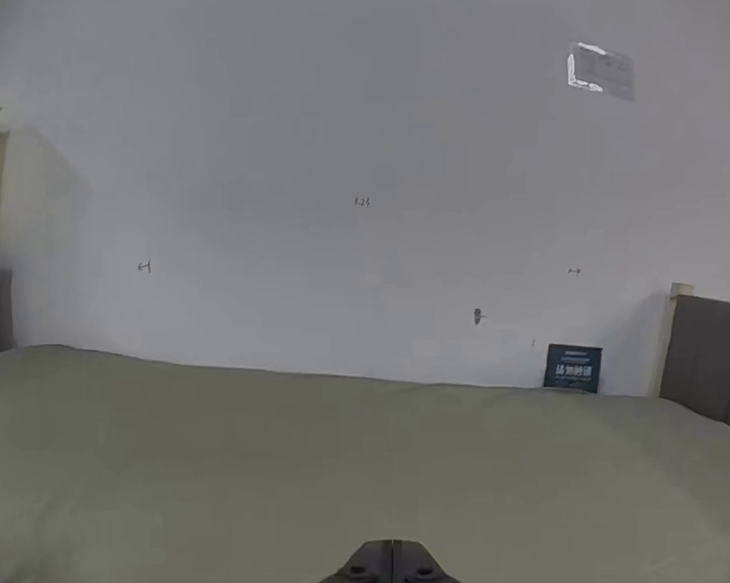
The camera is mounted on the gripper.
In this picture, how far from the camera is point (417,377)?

115.1 cm

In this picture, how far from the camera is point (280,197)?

114.3 cm

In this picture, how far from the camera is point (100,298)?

119.2 cm

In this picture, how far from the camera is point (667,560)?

33.2 cm

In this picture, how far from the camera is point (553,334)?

112.1 cm

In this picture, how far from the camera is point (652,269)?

109.0 cm

